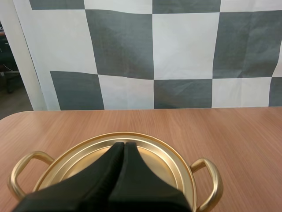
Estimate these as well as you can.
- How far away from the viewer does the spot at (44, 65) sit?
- 0.488 m
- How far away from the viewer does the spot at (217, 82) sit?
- 0.451 m
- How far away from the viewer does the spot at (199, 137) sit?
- 0.359 m
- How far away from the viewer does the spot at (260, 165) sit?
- 0.290 m
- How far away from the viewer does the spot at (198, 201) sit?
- 0.238 m
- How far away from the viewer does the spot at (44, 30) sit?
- 0.436 m
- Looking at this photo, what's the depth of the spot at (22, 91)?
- 2.416 m
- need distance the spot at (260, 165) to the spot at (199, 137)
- 0.113 m
